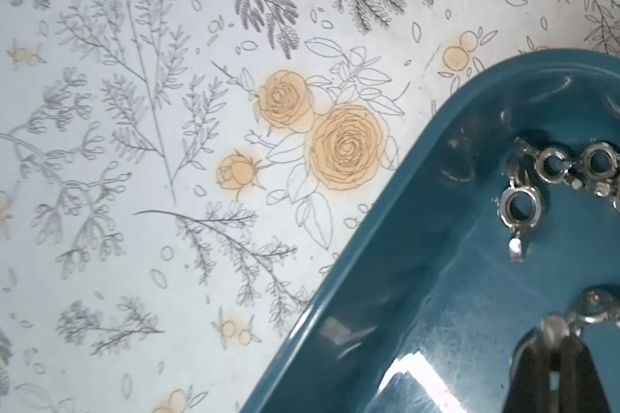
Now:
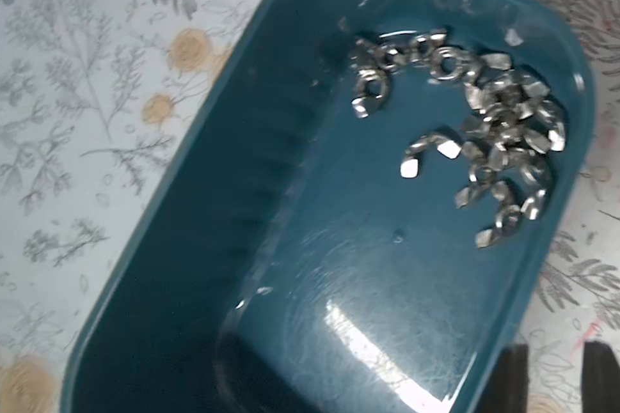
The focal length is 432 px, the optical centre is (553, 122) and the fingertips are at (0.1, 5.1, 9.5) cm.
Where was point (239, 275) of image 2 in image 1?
out of view
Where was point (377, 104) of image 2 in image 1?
[530, 234]
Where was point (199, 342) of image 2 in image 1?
out of view
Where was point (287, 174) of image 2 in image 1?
[406, 311]
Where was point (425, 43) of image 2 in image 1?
[605, 157]
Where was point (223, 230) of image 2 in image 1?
[326, 396]
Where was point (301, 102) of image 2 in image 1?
[441, 227]
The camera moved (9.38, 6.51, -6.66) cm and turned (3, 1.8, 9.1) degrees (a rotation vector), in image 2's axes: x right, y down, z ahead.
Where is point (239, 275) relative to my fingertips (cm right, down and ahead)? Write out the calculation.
Match in image 1: out of view, so can't triangulate
Depth by eye: about 23.1 cm
Right of the camera: about -16.8 cm
Down from the camera: about 7.6 cm
From the fingertips = (right, down, depth) - fingertips = (-16.8, 7.6, 23.1) - (0.1, 5.1, 9.5) = (-16.9, 2.5, 13.6) cm
Between the fingers? no
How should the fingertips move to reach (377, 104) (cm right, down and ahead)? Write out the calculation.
Match in image 1: (530, 234)
Lens distortion: small
Without the rotation = (530, 234) rotated by (-3, -1.8, -9.1) degrees = (536, 262)
Disparity in x = 536 - 377 = 159 px
Pixels from centre = 536 - 553 = -17 px
Depth = (focal length * move right - pixels from centre * move ahead) / disparity = (432 * 9.38 - (-17) * (-6.66)) / 159 = (4052.16 - 113.22) / 159 = 3938.94 / 159 = 24.8 cm
Right of the camera = (x - centre x) * depth / focal length = (377 - 553) * 24.8 / 432 = -10.1 cm
Down from the camera = (y - centre y) * depth / focal length = (104 - 122) * 24.8 / 432 = -1.0 cm
From the fingertips = (right, down, depth) - fingertips = (-10.1, -1.0, 24.8) - (0.1, 5.1, 9.5) = (-10.2, -6.1, 15.3) cm
Between the fingers? no
